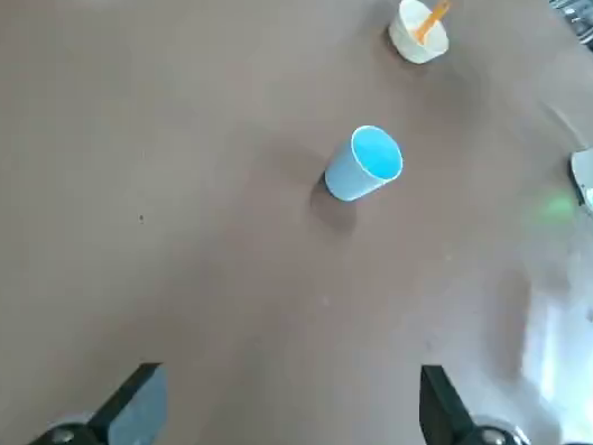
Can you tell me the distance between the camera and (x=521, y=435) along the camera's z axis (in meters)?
0.60

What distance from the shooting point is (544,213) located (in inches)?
33.91

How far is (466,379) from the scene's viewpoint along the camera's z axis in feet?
1.92

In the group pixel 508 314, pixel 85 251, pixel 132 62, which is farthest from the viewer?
pixel 508 314

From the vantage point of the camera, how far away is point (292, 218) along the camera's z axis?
53.4 cm

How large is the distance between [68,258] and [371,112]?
1.580 ft

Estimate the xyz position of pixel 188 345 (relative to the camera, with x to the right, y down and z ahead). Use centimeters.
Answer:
(-10.2, 11.8, 41.8)

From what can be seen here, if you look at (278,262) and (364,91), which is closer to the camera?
(278,262)

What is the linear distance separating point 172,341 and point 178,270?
0.227 feet

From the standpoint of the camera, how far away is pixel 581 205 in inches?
37.88

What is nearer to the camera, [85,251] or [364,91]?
[85,251]

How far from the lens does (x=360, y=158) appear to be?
56.6cm

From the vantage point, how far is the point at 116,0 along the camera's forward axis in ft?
1.70

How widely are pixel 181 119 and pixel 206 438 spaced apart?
1.106ft

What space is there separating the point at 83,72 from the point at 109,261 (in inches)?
8.15

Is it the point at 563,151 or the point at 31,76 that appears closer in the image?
the point at 31,76

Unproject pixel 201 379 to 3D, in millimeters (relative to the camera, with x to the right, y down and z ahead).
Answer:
(-90, 148, 411)

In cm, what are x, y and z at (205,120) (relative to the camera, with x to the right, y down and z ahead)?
(-10.7, -12.0, 52.1)

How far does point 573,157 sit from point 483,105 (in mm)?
300

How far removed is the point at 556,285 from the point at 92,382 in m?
0.78

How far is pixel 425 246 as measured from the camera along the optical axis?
638 millimetres

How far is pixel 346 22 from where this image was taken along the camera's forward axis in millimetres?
741

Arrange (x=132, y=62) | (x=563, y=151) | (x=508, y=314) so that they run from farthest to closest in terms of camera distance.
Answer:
1. (x=563, y=151)
2. (x=508, y=314)
3. (x=132, y=62)
